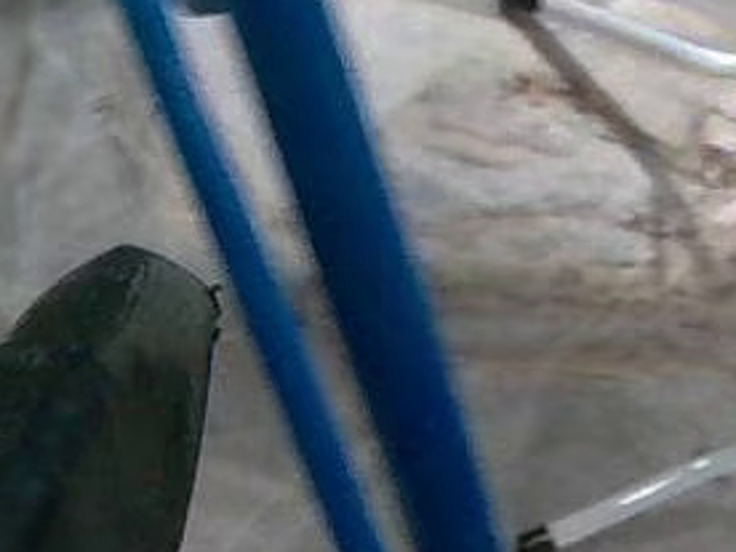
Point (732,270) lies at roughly 41 inches from the camera.
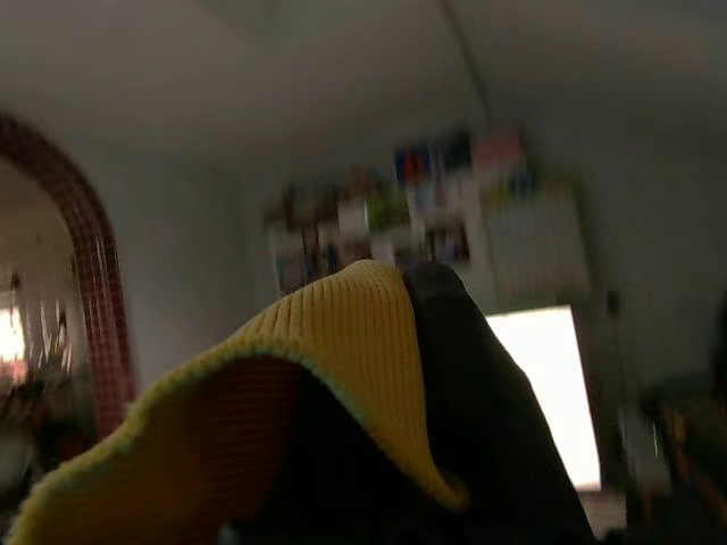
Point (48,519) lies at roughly 3 inches from the camera.
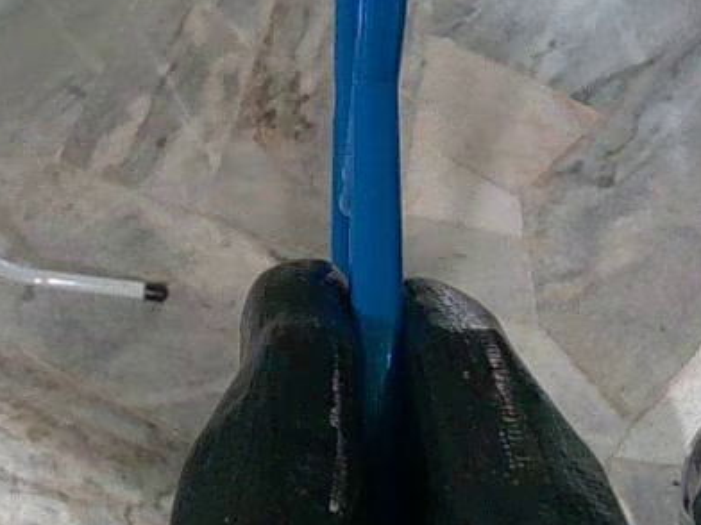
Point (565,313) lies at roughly 37 inches from the camera.
